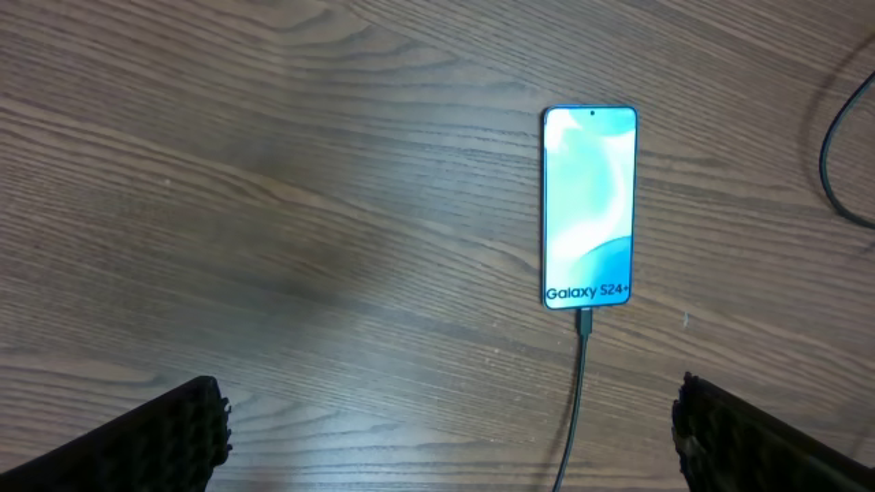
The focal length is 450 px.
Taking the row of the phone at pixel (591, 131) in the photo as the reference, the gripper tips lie below it.
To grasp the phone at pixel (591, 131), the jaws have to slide right.
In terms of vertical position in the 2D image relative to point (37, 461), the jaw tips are further up.
